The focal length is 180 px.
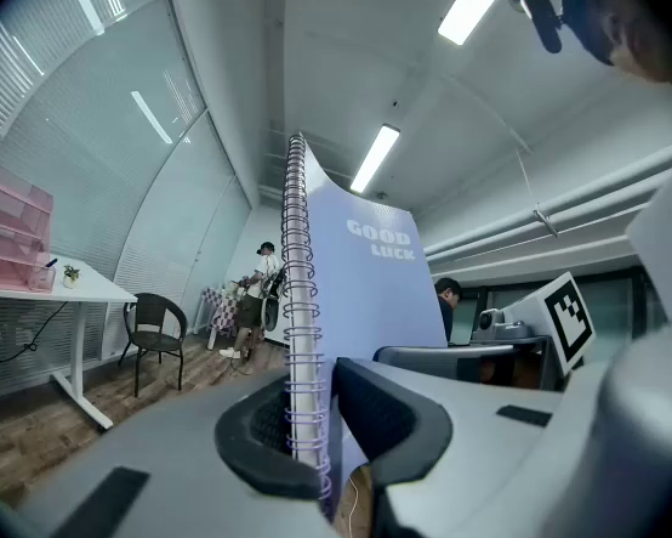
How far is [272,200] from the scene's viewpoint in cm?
342.7

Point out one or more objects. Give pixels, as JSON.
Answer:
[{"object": "wire rings", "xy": [301, 358]}, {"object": "organizer", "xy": [7, 228]}]

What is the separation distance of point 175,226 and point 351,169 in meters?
2.631

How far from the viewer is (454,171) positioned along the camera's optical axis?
2.204 m

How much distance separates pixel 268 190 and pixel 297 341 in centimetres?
350.8

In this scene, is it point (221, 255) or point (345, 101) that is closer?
point (345, 101)

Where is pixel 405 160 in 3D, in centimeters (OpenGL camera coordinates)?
(102.0, 154.6, -233.6)

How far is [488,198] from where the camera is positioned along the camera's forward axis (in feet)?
6.298

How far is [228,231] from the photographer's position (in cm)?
254.2

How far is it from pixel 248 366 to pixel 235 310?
73.5cm

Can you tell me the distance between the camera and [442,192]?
2645 mm

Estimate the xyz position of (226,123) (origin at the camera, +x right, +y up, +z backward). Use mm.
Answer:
(-1147, 1559, -1437)

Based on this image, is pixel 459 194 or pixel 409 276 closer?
pixel 409 276

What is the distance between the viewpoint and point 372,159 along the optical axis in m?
1.922

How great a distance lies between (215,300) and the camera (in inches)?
83.06

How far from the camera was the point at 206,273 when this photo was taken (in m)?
2.260

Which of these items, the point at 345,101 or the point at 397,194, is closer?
the point at 345,101

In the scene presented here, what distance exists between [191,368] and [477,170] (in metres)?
4.182
